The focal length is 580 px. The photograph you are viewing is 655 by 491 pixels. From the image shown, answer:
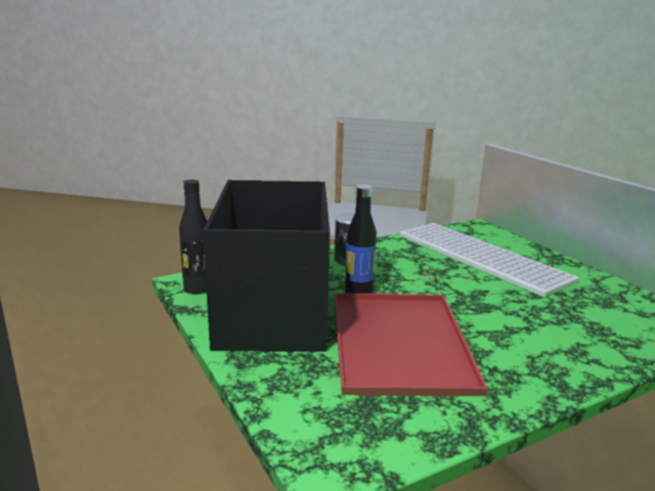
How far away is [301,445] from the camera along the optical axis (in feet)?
2.55

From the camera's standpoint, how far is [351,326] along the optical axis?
42.21 inches

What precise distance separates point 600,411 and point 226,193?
752 mm

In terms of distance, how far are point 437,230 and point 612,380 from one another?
0.67m

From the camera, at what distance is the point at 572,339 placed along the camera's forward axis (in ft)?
3.47

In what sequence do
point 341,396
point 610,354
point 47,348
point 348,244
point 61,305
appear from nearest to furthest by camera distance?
point 341,396 → point 610,354 → point 348,244 → point 47,348 → point 61,305

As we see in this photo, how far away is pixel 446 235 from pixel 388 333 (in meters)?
0.52

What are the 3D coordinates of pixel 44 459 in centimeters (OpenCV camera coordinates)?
(-84.0, 63.6, 171.6)

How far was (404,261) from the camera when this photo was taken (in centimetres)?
137.4

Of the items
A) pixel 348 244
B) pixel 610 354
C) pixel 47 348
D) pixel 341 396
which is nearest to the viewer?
pixel 341 396

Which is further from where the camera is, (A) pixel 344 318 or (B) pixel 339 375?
(A) pixel 344 318

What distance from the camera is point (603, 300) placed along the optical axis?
1.21m

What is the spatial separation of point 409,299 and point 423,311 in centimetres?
5.1

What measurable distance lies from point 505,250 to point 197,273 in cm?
74.0

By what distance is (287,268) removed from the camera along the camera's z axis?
93.5 cm

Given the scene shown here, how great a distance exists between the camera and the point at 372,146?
2495 mm

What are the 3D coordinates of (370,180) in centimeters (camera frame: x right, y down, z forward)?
(19.2, -28.6, 255.0)

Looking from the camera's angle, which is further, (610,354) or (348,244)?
(348,244)

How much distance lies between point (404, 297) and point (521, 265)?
0.33 metres

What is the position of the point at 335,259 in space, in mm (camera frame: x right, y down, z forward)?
(18, 32, 1351)

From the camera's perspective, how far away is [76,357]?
2.22m

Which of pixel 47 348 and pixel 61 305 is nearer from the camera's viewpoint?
pixel 47 348

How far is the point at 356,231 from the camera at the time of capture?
113.2cm
